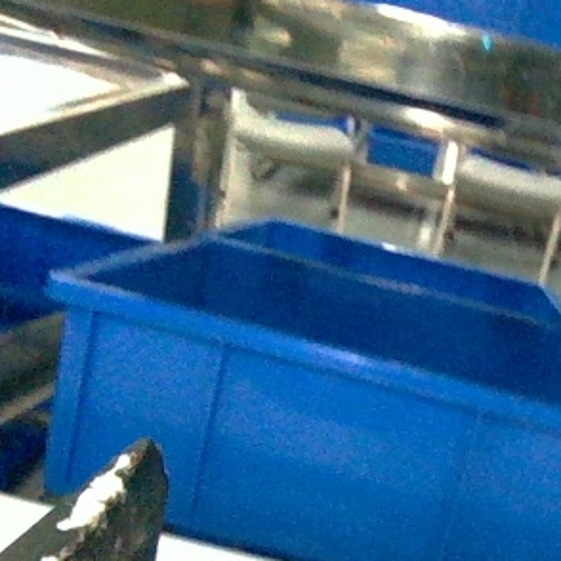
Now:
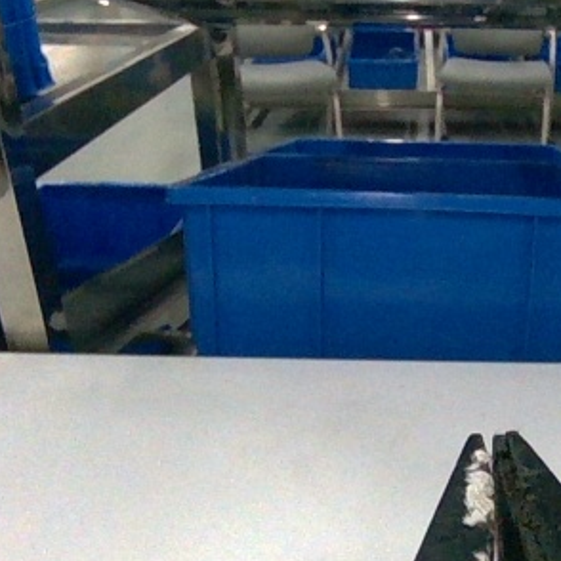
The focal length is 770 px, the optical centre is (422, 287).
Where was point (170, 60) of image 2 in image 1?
[147, 111]
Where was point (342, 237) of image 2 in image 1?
[244, 380]
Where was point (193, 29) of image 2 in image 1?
[181, 83]
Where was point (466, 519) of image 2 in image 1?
on the gripper
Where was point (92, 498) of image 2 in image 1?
out of view
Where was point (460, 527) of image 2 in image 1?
on the gripper
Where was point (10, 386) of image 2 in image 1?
out of view
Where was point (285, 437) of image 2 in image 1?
out of view
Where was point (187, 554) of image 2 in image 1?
out of view
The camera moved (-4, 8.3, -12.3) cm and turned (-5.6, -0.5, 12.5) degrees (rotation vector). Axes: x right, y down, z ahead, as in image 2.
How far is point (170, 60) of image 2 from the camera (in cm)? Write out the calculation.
Same point in image 1: (147, 111)
Lens distortion: small
With the camera's turn undone = (147, 111) rotated by (5.6, 0.5, -12.5) degrees = (108, 96)
Disparity in x = 108 - 170 = -62 px
Pixels from centre = 108 - 422 = -314 px
Depth = (focal length * move right - pixels from centre * move ahead) / disparity = (770 * (-4) - (-314) * (-12.3)) / (-62) = (-3080 - 3862.2) / (-62) = -6942.2 / (-62) = 112.0 cm
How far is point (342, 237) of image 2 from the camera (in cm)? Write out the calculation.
Same point in image 1: (244, 380)
Lens distortion: small
With the camera's turn undone = (244, 380) rotated by (5.6, 0.5, -12.5) degrees = (269, 340)
Disparity in y = 340 - 237 = 103 px
Pixels from centre = 340 - 287 = 53 px
Depth = (focal length * move down - pixels from centre * move ahead) / disparity = (770 * 8.3 - 53 * (-12.3)) / 103 = (6391 - (-651.9)) / 103 = 7042.9 / 103 = 68.4 cm
